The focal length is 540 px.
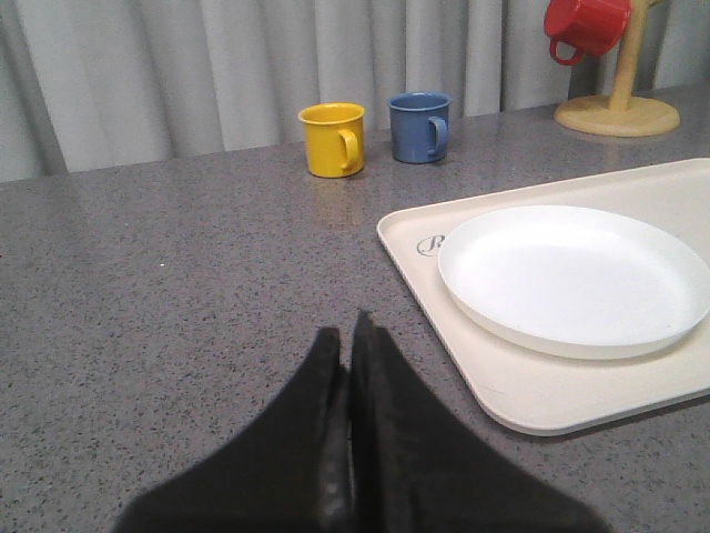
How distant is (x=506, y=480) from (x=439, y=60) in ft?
2.471

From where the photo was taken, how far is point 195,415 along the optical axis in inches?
12.70

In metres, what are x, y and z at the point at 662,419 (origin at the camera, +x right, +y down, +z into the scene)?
(0.166, 0.096, 0.297)

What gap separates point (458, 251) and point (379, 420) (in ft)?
1.220

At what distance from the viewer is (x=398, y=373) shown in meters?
0.096

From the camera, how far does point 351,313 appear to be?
1.306 feet

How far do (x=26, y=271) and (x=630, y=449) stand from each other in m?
0.489

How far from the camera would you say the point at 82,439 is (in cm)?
31.4

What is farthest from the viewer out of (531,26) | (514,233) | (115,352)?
(531,26)

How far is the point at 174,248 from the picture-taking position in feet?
1.665

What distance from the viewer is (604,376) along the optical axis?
1.066 feet

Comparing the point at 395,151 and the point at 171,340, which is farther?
the point at 395,151

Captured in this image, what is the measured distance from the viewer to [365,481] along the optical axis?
0.279ft

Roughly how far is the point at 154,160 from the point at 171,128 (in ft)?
0.157

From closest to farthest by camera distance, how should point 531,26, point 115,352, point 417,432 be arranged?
point 417,432
point 115,352
point 531,26

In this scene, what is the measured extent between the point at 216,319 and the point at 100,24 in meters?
0.431

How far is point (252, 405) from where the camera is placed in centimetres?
32.6

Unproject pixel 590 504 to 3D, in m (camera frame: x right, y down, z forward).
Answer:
(0.110, 0.123, 0.257)

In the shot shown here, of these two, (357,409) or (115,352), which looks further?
(115,352)

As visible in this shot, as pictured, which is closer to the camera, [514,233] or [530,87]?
[514,233]

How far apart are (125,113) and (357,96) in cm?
30.2

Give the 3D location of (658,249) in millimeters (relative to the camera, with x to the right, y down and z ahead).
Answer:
(232, 6, 420)

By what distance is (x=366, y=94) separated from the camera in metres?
0.761
